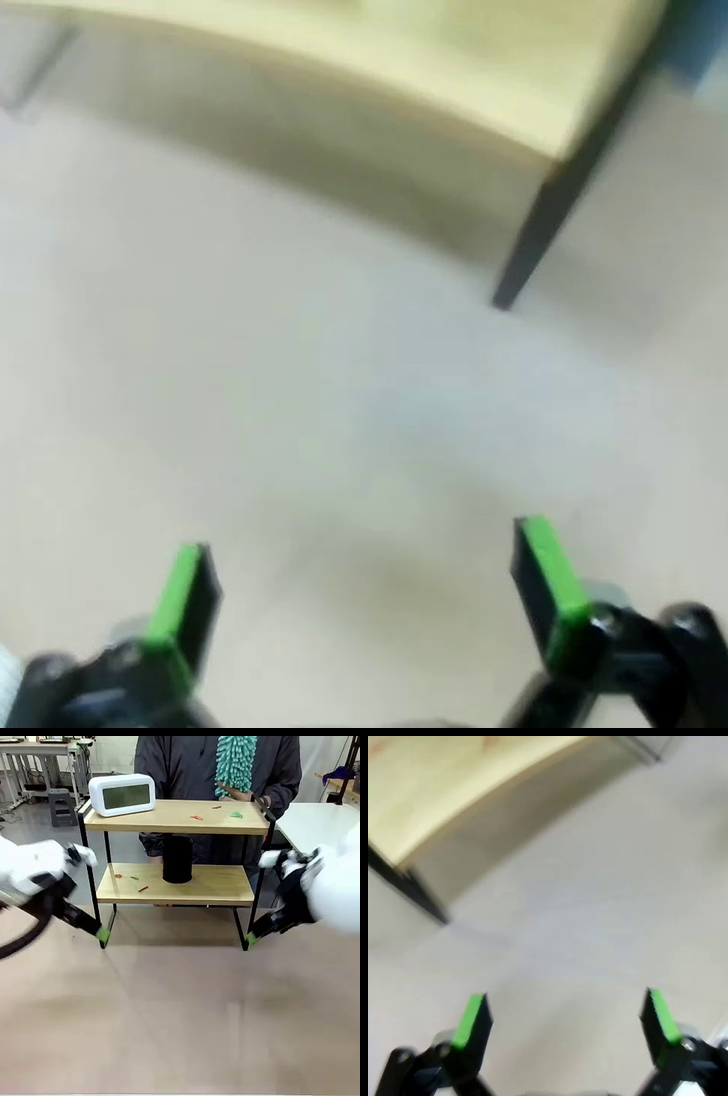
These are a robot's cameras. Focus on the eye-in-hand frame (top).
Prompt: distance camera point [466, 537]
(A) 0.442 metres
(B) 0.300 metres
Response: B

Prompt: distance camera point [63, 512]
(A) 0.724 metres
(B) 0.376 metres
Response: B

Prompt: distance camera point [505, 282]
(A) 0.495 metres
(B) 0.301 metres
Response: B

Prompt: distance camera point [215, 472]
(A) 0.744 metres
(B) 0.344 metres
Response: B

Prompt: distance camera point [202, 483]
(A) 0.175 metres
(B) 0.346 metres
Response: B

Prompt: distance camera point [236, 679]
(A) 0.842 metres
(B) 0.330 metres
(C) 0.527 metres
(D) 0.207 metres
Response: B

